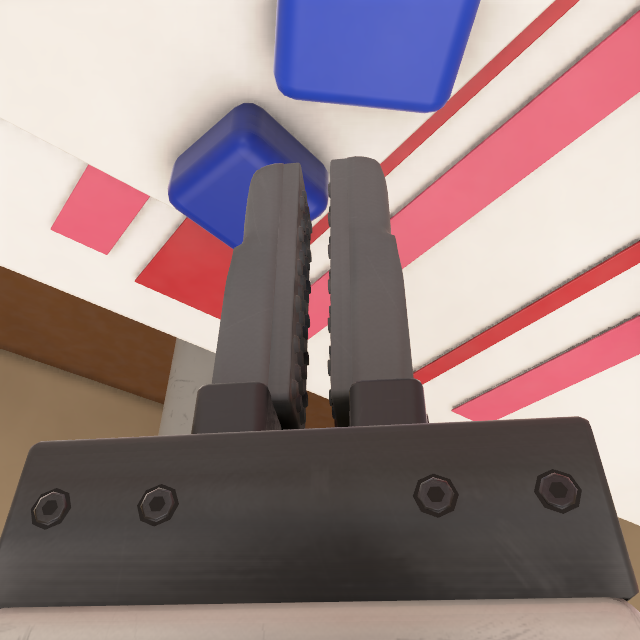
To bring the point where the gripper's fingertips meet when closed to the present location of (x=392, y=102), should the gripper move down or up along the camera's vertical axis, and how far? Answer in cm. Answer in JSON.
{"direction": "up", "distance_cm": 4.4}

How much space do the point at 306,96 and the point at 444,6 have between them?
0.050 meters

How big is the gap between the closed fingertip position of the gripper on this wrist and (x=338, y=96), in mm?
82

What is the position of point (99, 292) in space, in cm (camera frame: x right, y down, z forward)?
(-11.8, -1.5, 32.1)

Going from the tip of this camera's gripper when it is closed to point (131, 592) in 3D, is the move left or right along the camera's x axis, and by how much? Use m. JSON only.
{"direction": "left", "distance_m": 0.020}

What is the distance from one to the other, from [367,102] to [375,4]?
1.25 inches

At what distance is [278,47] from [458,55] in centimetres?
5.6

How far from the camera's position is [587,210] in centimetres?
27.2

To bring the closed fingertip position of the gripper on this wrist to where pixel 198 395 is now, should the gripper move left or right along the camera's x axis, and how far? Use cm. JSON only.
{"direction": "left", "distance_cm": 1.8}

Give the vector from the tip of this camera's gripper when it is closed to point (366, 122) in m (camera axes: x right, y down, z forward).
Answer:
(0.018, -0.048, 0.102)

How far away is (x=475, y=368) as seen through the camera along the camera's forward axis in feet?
1.237

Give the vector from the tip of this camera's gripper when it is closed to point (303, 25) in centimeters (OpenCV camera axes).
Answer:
(-0.5, -5.9, 4.9)

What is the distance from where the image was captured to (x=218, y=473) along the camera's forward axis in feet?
0.230

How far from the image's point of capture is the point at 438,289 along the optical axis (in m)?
0.317

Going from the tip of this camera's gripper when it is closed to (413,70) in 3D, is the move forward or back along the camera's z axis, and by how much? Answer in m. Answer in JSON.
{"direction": "forward", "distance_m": 0.060}

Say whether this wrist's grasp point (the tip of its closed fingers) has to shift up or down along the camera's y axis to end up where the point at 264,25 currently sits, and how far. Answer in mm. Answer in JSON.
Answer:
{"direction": "up", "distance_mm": 71}

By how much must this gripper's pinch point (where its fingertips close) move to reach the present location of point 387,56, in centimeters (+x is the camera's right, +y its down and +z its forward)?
(2.1, -5.3, 5.6)

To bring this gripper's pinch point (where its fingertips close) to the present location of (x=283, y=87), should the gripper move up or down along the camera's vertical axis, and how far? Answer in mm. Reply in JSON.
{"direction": "up", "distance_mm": 48}

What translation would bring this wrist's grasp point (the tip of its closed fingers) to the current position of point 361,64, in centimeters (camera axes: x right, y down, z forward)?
(1.3, -5.2, 5.8)

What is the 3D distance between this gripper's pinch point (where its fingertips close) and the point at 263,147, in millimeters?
96
